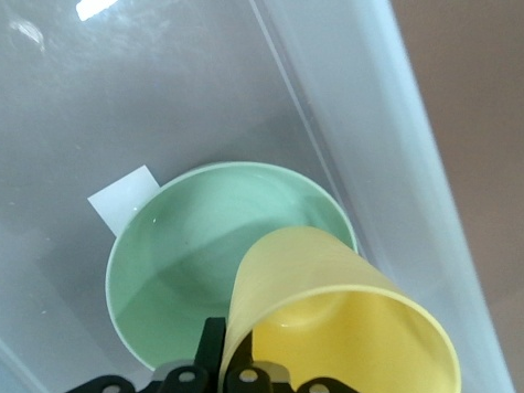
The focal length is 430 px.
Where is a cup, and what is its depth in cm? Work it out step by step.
Pixel: (177, 256)
Edge pixels: (110, 317), (311, 181)
Size in the image = √((311 − 110)² + (317 − 181)²) = 243 px
Real size ≈ 11.8 cm
Distance = focal length × real size / size in the image = 430 × 11.8 / 243 = 20.9 cm
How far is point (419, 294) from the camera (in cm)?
29.4
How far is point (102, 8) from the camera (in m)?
0.200
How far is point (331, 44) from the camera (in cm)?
22.6
